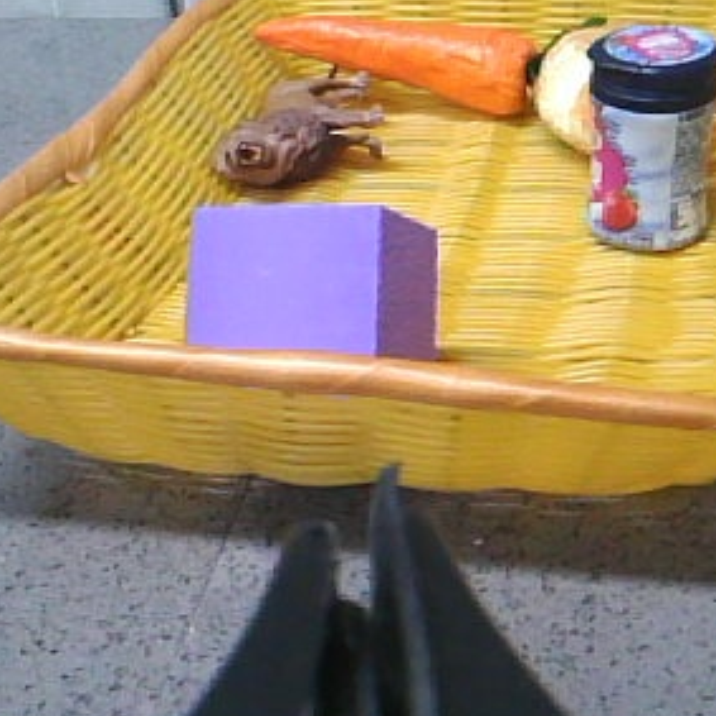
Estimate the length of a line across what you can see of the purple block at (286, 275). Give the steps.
True size ≈ 7.9 cm
Endpoints: (187, 271), (438, 283)
Size in pixels = √((438 − 187)² + (283 − 271)²) = 251 px
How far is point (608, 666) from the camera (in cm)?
32.5
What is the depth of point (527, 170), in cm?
56.7
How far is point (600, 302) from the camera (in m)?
0.467
